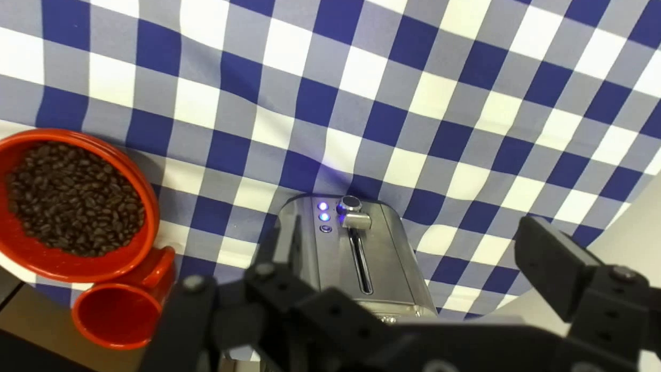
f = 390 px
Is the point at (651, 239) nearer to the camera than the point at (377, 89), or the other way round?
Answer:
the point at (377, 89)
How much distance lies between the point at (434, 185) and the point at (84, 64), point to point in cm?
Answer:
38.2 cm
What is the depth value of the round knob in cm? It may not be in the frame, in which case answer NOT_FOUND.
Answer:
40.3 cm
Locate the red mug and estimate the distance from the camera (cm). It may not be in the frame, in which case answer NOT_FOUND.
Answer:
(120, 314), 45.3 cm
